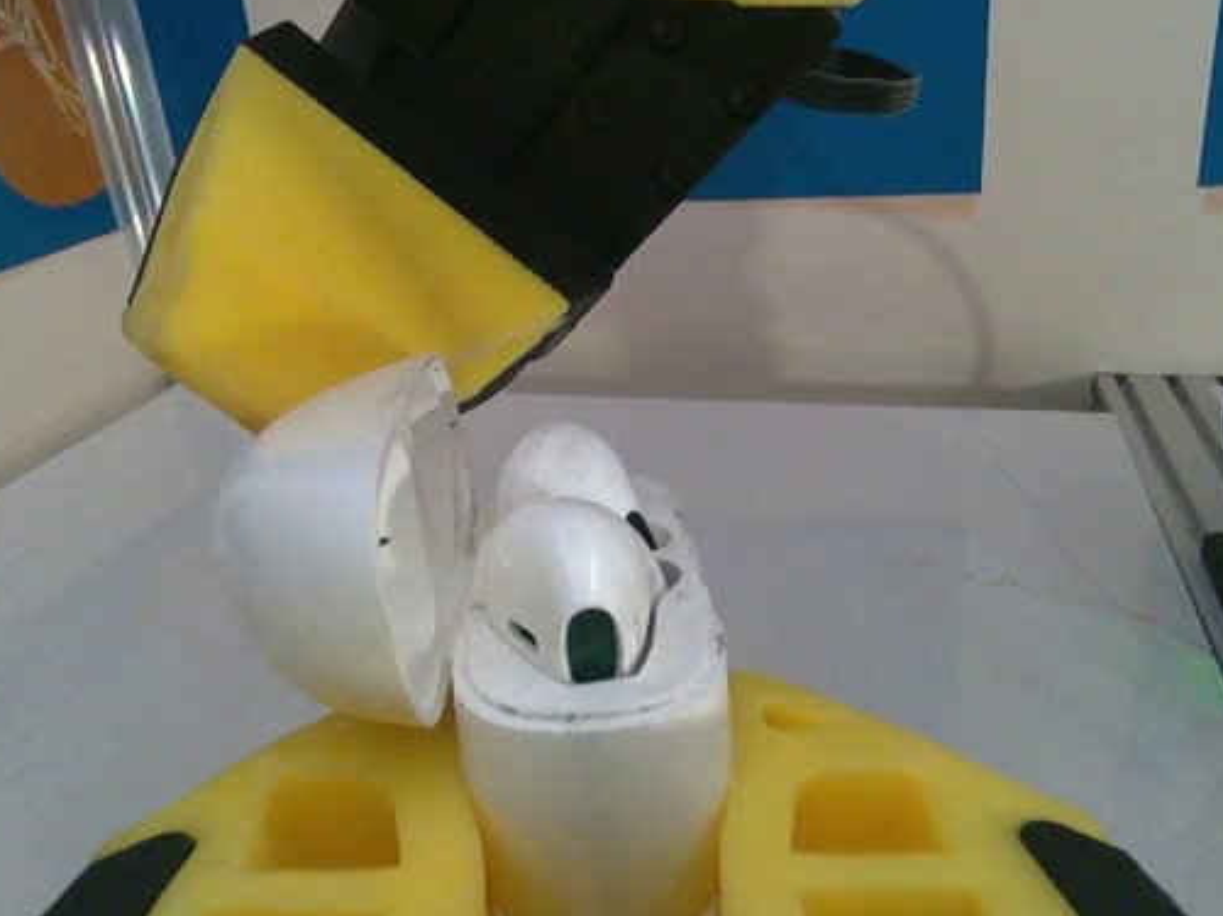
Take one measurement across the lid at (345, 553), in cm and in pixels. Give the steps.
True size ≈ 2.6 cm
Edges: (345, 384), (345, 712)
Size in pixels = 712 - 384 = 328 px
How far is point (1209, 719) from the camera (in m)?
0.350
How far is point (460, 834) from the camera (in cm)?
6.3
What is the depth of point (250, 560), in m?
0.067
